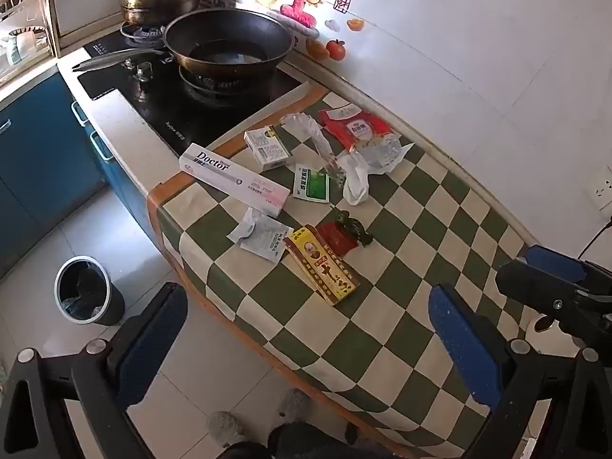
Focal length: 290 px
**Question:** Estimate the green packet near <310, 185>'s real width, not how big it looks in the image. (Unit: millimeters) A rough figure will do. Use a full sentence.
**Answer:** The green packet near <310, 185> has a width of 69mm.

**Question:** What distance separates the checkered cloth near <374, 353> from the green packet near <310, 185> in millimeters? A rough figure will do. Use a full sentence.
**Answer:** The distance of the checkered cloth near <374, 353> from the green packet near <310, 185> is about 330mm.

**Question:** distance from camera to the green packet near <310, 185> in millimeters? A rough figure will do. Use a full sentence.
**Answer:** The depth of the green packet near <310, 185> is 563mm.

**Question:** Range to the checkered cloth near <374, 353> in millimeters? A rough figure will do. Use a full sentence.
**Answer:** The camera is separated from the checkered cloth near <374, 353> by 415mm.

